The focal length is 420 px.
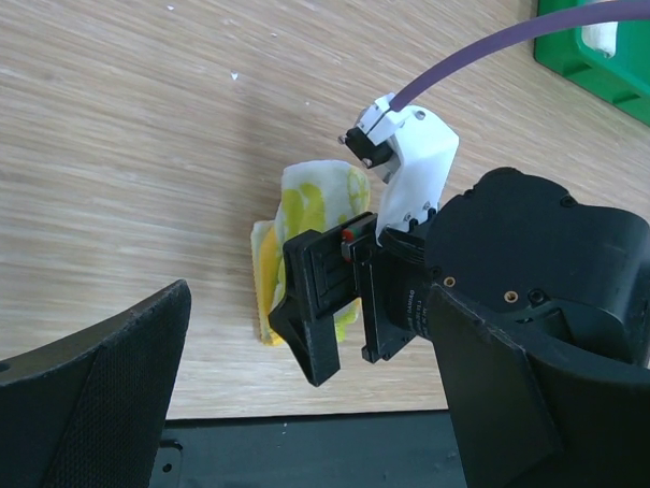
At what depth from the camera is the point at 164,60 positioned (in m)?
0.303

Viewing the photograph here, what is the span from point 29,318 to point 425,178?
10.14 inches

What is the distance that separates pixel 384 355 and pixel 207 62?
0.249 metres

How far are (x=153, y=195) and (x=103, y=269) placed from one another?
0.200 feet

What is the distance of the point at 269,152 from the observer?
1.130ft

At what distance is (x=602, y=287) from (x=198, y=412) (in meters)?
0.287

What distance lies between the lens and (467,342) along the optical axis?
0.113 meters

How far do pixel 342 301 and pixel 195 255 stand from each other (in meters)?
0.127

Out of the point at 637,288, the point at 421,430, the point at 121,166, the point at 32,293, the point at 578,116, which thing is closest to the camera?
the point at 637,288

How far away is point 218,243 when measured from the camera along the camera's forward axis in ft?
1.063

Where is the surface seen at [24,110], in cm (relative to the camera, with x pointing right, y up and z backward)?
(-18.9, 8.4, -26.1)

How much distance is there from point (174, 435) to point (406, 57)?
1.293ft

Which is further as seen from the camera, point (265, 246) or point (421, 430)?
point (421, 430)

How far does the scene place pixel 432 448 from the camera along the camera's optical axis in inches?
17.13

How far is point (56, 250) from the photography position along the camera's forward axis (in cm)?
27.0

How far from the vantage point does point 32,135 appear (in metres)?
0.263

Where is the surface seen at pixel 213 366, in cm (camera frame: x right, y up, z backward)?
(-8.6, -9.4, -32.3)

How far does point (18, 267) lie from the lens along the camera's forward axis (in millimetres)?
260

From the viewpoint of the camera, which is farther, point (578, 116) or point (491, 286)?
point (578, 116)

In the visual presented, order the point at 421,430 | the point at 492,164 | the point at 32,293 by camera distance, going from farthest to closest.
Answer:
the point at 492,164
the point at 421,430
the point at 32,293

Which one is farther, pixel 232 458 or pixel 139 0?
pixel 232 458

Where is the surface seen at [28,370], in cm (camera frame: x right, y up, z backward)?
(-5.3, -2.2, -7.4)

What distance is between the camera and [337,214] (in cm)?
30.2
